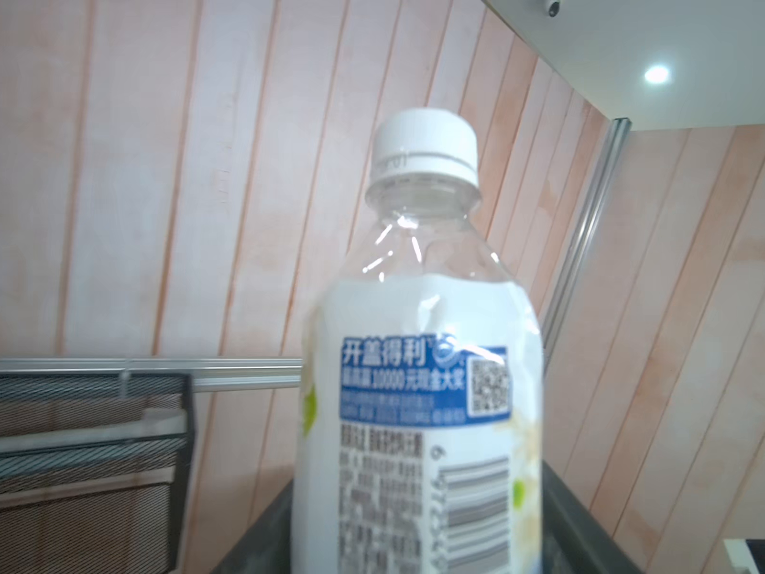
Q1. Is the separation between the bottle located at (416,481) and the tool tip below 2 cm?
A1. No

